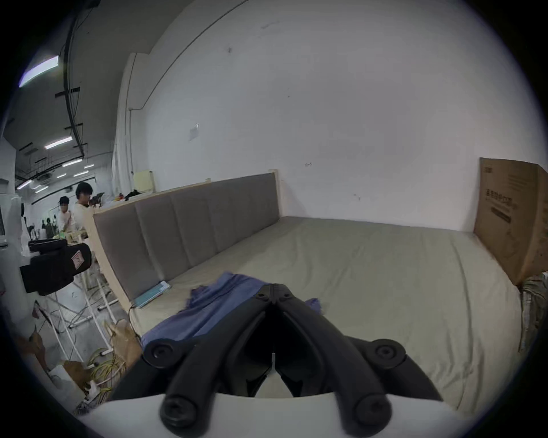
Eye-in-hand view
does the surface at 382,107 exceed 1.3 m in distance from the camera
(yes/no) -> no
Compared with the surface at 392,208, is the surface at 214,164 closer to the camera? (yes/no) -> no
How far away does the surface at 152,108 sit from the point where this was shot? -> Roughly 2.260 m.
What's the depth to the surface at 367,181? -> It's about 0.893 m away.
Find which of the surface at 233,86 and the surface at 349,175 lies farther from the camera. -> The surface at 233,86 lies farther out.
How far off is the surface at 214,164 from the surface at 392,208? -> Approximately 1.646 m.
